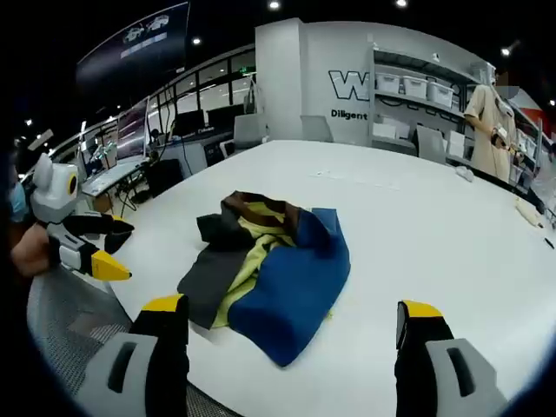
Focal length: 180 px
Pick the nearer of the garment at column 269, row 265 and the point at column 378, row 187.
The garment at column 269, row 265.

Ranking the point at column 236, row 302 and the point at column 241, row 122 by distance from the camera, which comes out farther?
The point at column 241, row 122.

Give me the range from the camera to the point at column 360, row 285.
8.8 inches.

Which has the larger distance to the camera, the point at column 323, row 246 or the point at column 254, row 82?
The point at column 254, row 82.

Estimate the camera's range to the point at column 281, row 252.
9.3 inches.

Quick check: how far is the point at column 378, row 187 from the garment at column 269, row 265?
16.6 inches.

